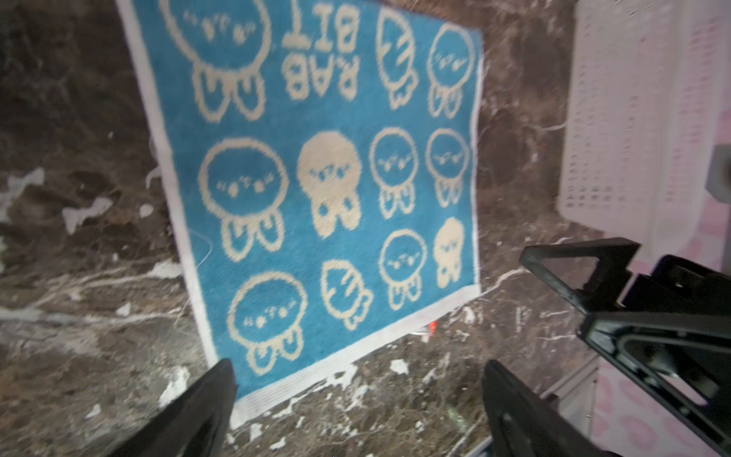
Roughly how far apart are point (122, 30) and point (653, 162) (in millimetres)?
463

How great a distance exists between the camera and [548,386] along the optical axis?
17.52 inches

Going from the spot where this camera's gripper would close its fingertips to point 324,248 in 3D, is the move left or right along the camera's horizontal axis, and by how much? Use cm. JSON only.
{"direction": "left", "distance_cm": 2.2}

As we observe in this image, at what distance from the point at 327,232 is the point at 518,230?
273mm

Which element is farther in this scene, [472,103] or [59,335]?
[472,103]

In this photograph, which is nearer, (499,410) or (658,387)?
(499,410)

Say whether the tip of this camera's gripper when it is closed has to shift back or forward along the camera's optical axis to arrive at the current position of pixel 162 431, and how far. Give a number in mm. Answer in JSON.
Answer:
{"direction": "back", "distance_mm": 30}

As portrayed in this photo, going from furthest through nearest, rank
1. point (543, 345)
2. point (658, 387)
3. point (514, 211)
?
point (543, 345) > point (514, 211) > point (658, 387)

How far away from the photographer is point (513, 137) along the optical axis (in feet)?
0.998

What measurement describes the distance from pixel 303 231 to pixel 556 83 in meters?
0.386

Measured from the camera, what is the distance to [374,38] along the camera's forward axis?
0.642 ft

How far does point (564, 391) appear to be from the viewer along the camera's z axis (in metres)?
0.482

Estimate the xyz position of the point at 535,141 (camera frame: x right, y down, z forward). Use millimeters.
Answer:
(232, -104, 329)

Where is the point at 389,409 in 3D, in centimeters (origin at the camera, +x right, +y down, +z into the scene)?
(3.4, 16.7, 25.2)

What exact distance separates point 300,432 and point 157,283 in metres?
0.153

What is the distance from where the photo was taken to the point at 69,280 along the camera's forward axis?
0.415ft

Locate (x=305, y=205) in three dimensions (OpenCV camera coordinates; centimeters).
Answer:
(-3.5, -1.5, 18.2)

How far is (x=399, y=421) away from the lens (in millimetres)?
262

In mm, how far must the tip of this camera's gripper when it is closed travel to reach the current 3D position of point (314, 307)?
106

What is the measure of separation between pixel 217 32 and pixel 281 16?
0.041 metres

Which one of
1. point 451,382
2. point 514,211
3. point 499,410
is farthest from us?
point 514,211

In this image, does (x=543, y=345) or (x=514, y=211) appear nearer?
(x=514, y=211)

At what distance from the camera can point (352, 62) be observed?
0.617 feet

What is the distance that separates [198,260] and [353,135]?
131 millimetres

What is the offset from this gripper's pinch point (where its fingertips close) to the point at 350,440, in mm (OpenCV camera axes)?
(-3, 128, 137)

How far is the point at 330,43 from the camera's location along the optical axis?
179mm

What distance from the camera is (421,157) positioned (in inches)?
9.09
